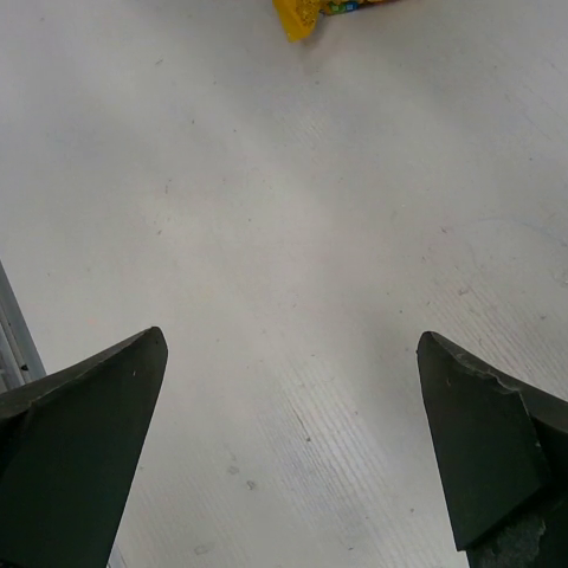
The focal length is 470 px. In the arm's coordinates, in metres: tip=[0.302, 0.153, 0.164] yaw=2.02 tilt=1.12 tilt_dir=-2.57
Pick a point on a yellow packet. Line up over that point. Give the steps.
Yellow packet: at (298, 28)
Going straight down, the gripper lands at: (358, 367)
Error right in the picture ≈ -0.034 m
Error up in the picture ≈ 0.229 m
Picture right, in the arm's axes = (cos(yaw), sin(yaw)) = (cos(2.02), sin(2.02)) = (-0.434, 0.901)
Picture up, in the arm's axes = (-sin(yaw), cos(yaw)) = (-0.901, -0.434)
Move = error right × picture right + error up × picture up = -0.034 × (-0.434, 0.901) + 0.229 × (-0.901, -0.434) = (-0.192, -0.130) m
Goal = tip + move = (0.302, 0.153) + (-0.192, -0.130) = (0.110, 0.023) m
Distance to move = √((-0.192)² + (-0.130)²) = 0.232 m
Lined up already (within 0.02 m)? 0.232 ≥ 0.02, so no
